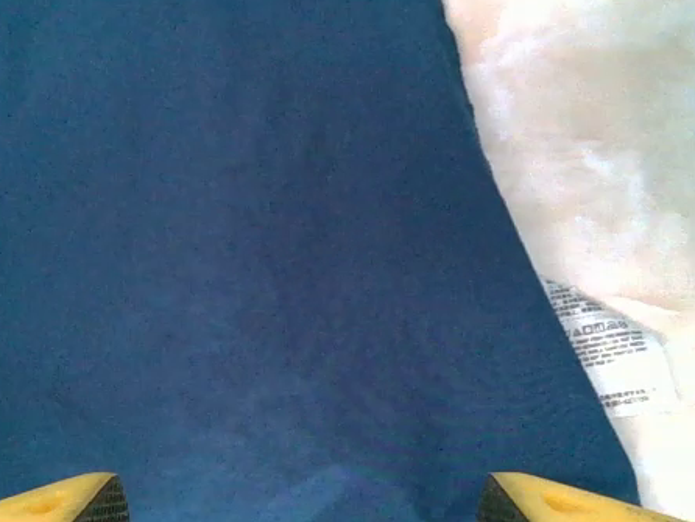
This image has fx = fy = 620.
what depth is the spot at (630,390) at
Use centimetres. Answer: 23.5 cm
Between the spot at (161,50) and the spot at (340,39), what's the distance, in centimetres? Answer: 9.1 cm
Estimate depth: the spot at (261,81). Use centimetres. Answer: 29.3 cm
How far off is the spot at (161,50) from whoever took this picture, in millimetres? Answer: 301 mm
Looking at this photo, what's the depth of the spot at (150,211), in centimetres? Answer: 28.6 cm
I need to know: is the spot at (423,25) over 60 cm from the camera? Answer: nope
